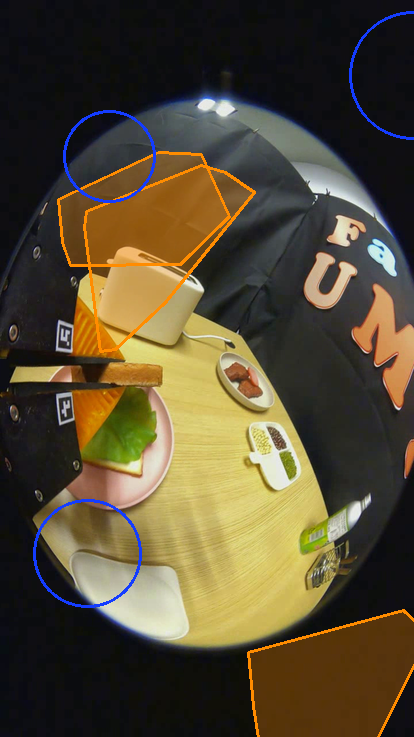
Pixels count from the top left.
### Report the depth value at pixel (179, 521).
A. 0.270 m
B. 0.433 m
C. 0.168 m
C.

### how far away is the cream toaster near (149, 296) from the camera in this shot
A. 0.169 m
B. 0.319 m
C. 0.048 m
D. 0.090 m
B.

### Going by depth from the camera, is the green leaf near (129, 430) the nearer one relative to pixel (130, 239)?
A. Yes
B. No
A.

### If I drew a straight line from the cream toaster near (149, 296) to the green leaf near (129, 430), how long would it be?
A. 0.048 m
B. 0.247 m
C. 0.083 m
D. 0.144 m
B.

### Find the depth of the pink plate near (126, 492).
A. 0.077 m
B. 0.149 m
B.

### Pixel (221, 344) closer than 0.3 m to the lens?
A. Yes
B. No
B.

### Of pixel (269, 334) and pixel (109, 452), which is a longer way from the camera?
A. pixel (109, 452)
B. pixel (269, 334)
B.

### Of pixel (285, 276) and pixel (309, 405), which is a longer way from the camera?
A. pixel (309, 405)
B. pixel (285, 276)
B.

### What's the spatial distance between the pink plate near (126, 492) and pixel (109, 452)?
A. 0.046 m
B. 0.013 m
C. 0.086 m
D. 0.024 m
A.

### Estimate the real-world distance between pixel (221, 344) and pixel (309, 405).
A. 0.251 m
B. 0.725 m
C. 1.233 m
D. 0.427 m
D.

